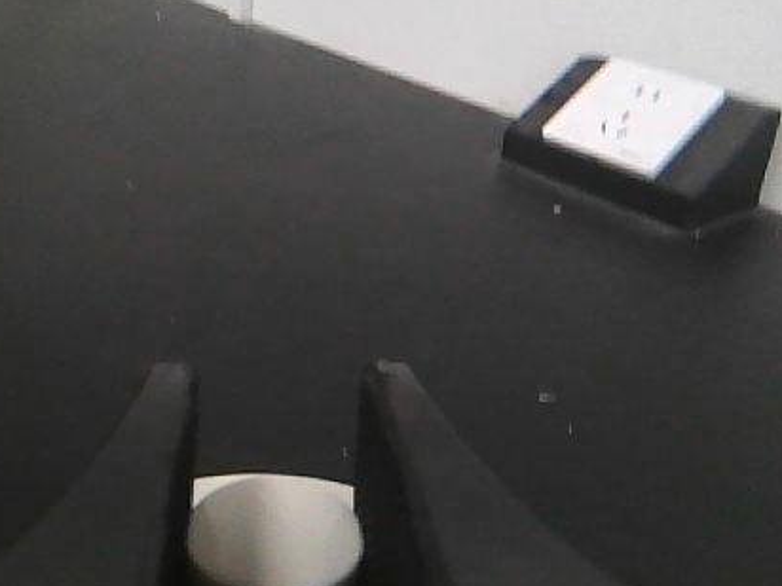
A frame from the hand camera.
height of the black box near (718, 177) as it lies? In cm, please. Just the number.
6.1
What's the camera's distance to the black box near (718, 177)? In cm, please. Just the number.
58.1
